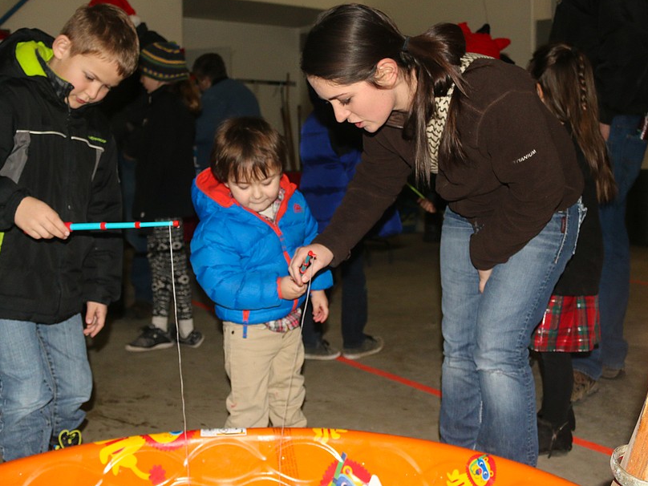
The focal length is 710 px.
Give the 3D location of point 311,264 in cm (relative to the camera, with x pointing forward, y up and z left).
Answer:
(187, -6, 3)

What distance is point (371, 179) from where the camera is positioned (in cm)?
197

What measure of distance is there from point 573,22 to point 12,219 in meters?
2.34

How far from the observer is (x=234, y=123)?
206 cm

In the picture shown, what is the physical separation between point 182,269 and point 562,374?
6.69 feet

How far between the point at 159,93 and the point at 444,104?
222 cm

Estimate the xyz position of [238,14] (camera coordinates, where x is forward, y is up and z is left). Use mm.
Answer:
(8633, 2800, 1048)

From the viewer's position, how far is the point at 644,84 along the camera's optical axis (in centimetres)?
276

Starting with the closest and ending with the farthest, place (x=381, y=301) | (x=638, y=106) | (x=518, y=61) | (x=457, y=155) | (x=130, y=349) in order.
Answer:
(x=457, y=155), (x=638, y=106), (x=130, y=349), (x=381, y=301), (x=518, y=61)

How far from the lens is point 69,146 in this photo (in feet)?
6.22

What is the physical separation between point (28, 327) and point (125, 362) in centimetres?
155

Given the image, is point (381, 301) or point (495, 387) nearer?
point (495, 387)

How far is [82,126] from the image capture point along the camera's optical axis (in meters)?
1.93

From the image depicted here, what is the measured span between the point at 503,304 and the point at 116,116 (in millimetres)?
2626

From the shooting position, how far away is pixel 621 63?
271 cm

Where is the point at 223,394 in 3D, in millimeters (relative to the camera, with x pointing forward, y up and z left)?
(2925, -619, 413)

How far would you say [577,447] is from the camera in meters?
2.36

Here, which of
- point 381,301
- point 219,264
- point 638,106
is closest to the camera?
point 219,264

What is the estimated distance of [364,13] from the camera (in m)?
1.51

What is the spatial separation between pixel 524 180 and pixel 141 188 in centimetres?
230

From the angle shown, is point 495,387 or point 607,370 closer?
point 495,387

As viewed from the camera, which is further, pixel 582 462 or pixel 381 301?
pixel 381 301

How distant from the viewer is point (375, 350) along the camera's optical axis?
11.5 ft
